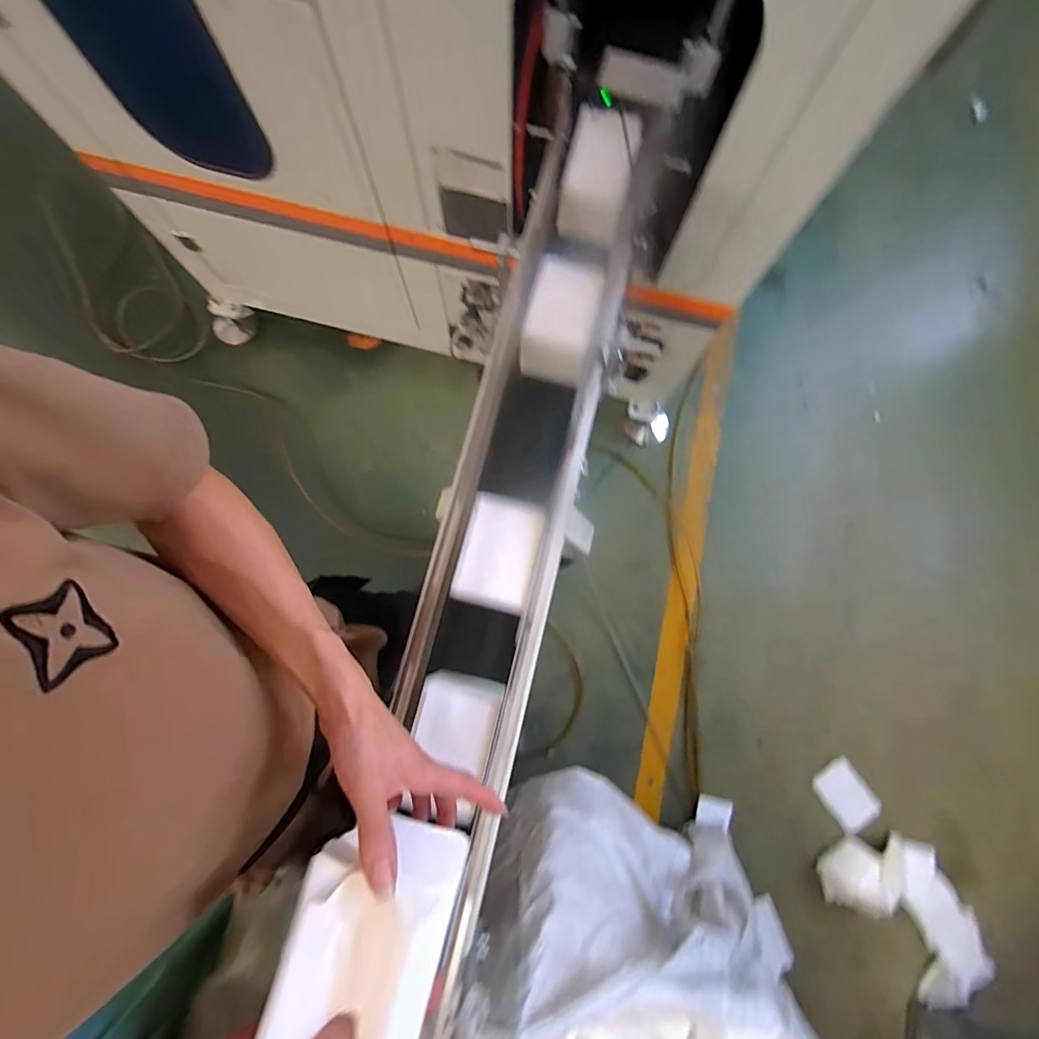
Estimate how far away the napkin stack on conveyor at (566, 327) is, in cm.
61.7
